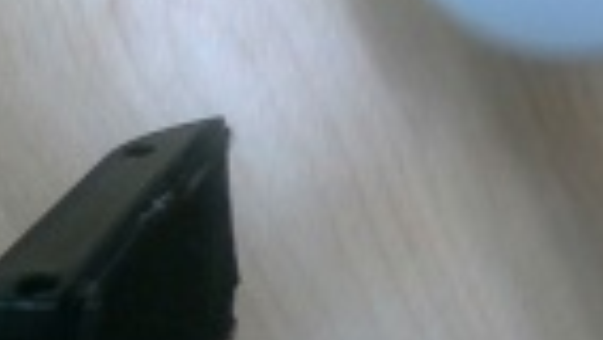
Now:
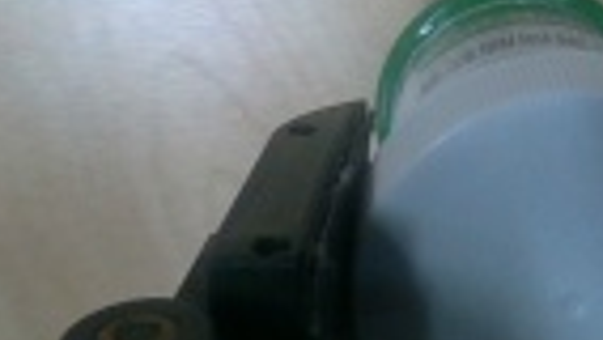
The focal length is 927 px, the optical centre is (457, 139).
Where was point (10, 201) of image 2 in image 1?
out of view
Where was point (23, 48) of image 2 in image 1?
out of view
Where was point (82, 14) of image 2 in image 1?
out of view
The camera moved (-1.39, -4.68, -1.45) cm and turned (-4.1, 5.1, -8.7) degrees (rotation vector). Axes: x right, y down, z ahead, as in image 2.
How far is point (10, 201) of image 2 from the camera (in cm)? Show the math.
Same point in image 1: out of view, so can't triangulate
Estimated depth ≈ 16.1 cm
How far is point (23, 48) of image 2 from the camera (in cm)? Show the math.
Same point in image 1: out of view, so can't triangulate
Estimated depth ≈ 15.2 cm
